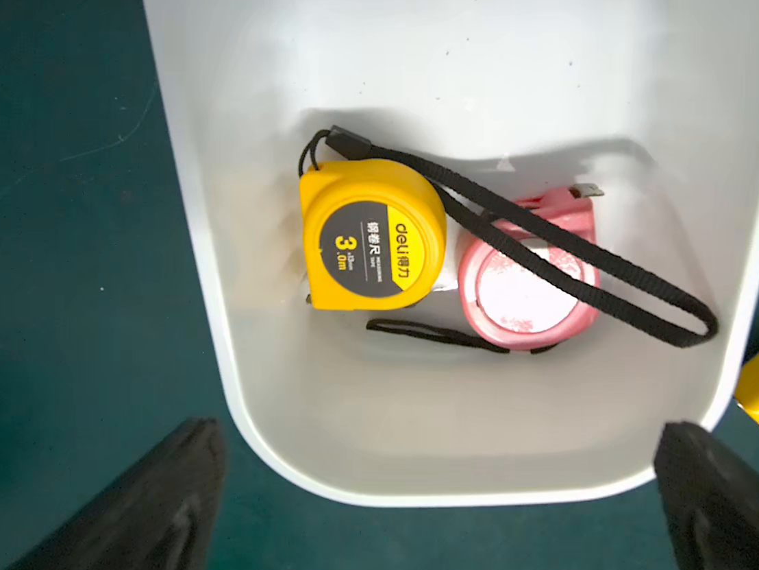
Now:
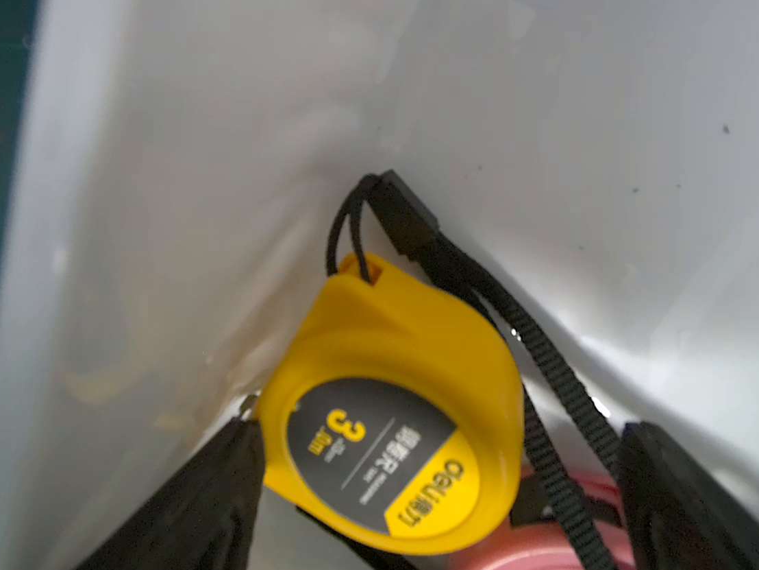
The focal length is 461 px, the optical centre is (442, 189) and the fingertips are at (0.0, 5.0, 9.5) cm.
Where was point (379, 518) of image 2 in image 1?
[392, 285]
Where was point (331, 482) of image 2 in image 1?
[361, 280]
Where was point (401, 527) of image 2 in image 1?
[404, 281]
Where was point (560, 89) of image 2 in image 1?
[381, 21]
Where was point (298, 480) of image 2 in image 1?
[346, 292]
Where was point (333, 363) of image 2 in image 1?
[322, 216]
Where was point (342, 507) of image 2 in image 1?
[374, 292]
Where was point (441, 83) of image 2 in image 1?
[324, 53]
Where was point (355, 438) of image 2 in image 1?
[353, 247]
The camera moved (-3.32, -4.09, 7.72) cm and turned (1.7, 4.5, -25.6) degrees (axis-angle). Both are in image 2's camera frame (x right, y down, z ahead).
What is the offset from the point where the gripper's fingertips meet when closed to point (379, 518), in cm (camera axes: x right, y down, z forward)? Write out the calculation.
Same point in image 1: (392, 285)
Lens distortion: small
With the camera's turn undone = (392, 285) rotated by (-1.7, -4.5, 25.6) degrees = (315, 261)
Shift in y = 261 − 518 = -257 px
Pixels from centre = 261 − 189 = 72 px
Depth = (focal length × move down − pixels from centre × move ahead) / shift = (461 × (-4.09) − 72 × 7.72) / (-257) = (-1885.49 − 555.84) / (-257) = -2441.33 / (-257) = 9.5 cm
Right of the camera ≈ -1.3 cm
Down from the camera ≈ 6.4 cm
From the fingertips = (right, down, depth) − fingertips = (-1.3, 6.4, 9.5) − (0.0, 5.0, 9.5) = (-1.3, 1.4, 0.0) cm
Between the fingers? maybe
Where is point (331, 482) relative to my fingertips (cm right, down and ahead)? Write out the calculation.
Same point in image 1: (361, 280)
Lens distortion: small
With the camera's turn undone = (361, 280) rotated by (-1.7, -4.5, 25.6) degrees = (288, 243)
Shift in y = 243 − 482 = -239 px
Pixels from centre = 243 − 189 = 54 px
Depth = (focal length × move down − pixels from centre × move ahead) / shift = (461 × (-4.09) − 54 × 7.72) / (-239) = (-1885.49 − 416.88) / (-239) = -2302.37 / (-239) = 9.6 cm
Right of the camera ≈ -2.3 cm
Down from the camera ≈ 5.8 cm
From the fingertips = (right, down, depth) − fingertips = (-2.3, 5.8, 9.6) − (0.0, 5.0, 9.5) = (-2.3, 0.8, 0.1) cm
Between the fingers? maybe
